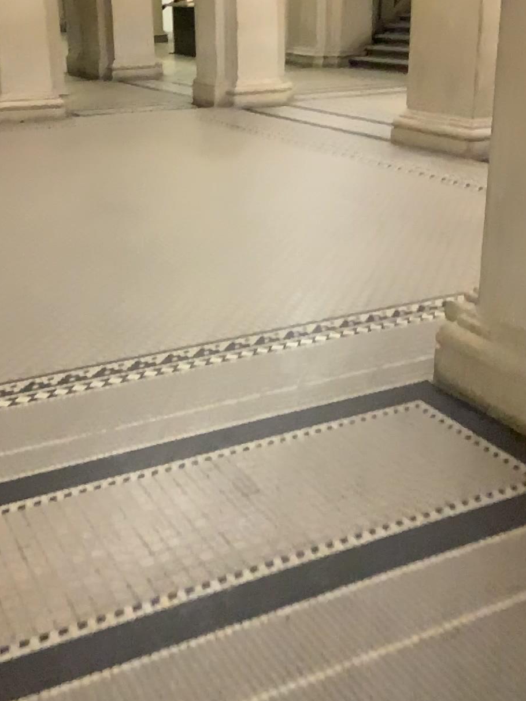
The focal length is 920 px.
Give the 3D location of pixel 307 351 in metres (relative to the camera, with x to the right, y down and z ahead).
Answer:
(0.16, 0.00, 3.36)

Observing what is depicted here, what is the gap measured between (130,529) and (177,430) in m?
0.56

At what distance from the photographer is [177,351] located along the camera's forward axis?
3.37 metres

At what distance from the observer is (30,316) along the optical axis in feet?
12.1

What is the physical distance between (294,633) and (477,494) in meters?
0.74

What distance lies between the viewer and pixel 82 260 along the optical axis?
174 inches

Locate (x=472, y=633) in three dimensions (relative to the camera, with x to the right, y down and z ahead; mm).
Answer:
(425, 574, 1910)

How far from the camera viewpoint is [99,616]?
1.95 meters

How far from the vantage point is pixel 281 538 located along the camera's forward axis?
2233 millimetres

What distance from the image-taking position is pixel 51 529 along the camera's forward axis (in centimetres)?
226

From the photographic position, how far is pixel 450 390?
9.93 ft

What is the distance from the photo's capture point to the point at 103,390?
305cm

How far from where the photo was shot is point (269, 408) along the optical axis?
2932 millimetres

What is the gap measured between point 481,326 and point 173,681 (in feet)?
5.20

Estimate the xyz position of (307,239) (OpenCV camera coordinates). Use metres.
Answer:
(0.23, -0.58, 4.75)
